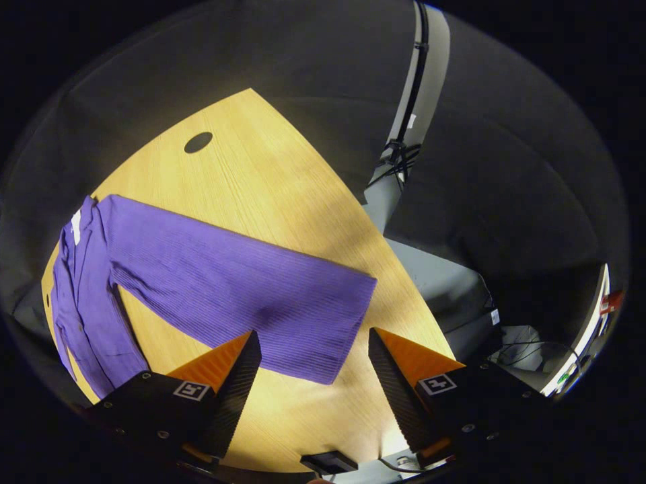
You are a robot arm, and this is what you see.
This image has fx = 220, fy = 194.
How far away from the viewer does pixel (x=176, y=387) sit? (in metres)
~0.052 m
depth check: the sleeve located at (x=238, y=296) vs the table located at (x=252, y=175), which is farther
the table
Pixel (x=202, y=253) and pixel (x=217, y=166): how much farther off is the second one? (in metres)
~0.045 m
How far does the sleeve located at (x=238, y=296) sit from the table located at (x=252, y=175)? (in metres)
~0.161 m
